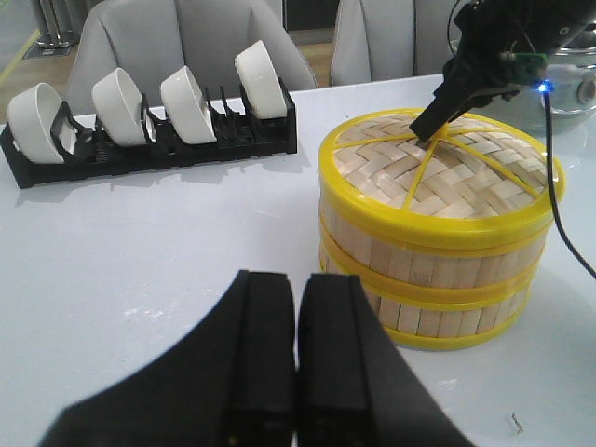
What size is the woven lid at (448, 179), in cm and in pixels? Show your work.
True span ≈ 19.2 cm
Edges: (320, 168), (546, 189)
Span in pixels = √((546 - 320)² + (189 - 168)²) = 227 px
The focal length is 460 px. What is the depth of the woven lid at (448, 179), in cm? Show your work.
Depth = focal length × true span / span in pixels = 460 × 19.2 / 227 = 38.9 cm
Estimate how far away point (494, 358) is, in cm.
41.7
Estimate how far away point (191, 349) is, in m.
0.08
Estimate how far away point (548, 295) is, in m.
0.47
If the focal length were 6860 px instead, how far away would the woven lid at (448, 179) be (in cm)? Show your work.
Depth = focal length × true span / span in pixels = 6860 × 19.2 / 227 = 580.2 cm
